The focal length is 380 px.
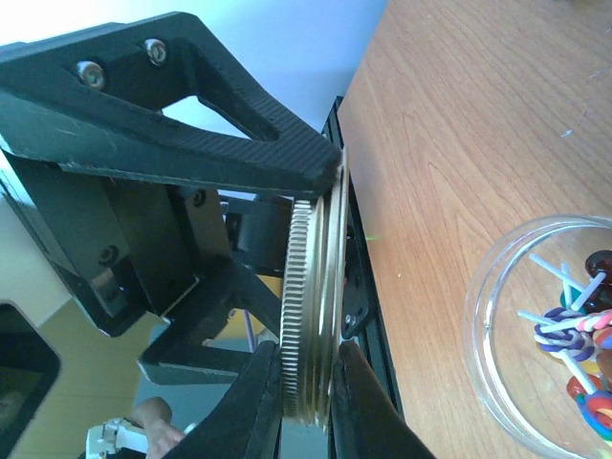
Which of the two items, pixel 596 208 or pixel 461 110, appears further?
pixel 461 110

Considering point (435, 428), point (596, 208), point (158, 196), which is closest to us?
point (158, 196)

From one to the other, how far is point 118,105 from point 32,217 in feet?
0.173

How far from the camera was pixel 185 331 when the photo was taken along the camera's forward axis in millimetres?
160

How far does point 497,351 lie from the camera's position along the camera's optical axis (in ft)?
0.723

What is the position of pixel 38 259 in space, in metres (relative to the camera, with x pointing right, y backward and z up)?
(-0.094, -0.130, -0.011)

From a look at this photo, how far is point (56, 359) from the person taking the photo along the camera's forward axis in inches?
5.19

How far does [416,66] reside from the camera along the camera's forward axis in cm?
37.8

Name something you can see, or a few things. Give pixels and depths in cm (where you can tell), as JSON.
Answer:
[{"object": "gold metal lid", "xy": [310, 316], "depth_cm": 7.9}, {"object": "clear round jar", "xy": [559, 335]}]

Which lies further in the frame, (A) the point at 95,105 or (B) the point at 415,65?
(B) the point at 415,65

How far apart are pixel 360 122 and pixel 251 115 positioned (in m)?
0.423

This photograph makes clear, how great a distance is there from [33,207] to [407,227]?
290mm

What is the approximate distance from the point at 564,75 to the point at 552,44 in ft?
0.085

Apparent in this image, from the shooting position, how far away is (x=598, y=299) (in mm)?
150

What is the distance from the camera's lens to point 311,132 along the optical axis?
3.67 inches

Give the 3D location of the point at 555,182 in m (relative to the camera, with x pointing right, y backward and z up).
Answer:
(0.136, -0.204, 0.026)

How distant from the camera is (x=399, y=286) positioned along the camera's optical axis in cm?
33.7

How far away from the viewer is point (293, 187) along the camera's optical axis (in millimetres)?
82
